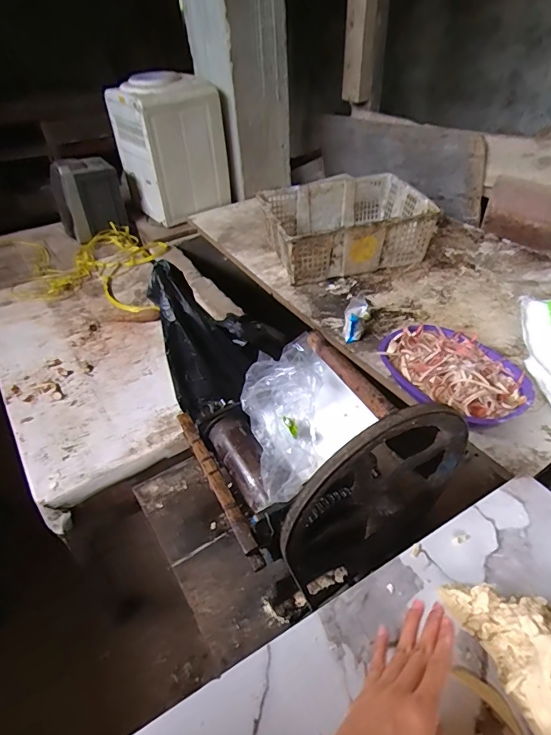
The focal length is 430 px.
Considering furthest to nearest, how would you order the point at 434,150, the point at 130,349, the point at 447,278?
1. the point at 434,150
2. the point at 447,278
3. the point at 130,349

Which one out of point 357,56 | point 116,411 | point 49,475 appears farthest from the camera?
point 357,56

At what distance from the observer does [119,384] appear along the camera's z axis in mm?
1034

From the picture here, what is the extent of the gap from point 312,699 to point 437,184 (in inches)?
63.86

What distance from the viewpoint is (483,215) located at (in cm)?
146.8

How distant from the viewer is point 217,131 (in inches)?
61.64

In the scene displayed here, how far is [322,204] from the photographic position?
144.6 cm

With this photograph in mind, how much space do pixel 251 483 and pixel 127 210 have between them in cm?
171.1

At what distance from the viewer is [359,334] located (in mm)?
1063

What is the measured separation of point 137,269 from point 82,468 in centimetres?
80.6

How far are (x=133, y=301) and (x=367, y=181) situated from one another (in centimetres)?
88.5

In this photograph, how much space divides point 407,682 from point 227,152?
168.6 centimetres

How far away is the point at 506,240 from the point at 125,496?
53.72 inches

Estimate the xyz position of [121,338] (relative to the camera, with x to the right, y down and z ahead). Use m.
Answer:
(-0.418, -0.079, 1.177)

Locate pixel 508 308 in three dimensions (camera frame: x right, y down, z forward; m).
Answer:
(0.614, -0.156, 1.143)

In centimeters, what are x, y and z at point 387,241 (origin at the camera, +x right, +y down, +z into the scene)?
(32.5, -36.5, 125.5)

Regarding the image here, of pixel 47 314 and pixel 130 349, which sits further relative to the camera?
pixel 47 314

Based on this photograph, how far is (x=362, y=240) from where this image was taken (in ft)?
4.014

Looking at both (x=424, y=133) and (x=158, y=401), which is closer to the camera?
(x=158, y=401)

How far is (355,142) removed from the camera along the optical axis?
71.31 inches

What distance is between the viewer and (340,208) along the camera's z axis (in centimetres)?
146.0

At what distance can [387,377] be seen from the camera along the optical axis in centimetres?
97.5

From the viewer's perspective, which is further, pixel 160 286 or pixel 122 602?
pixel 122 602
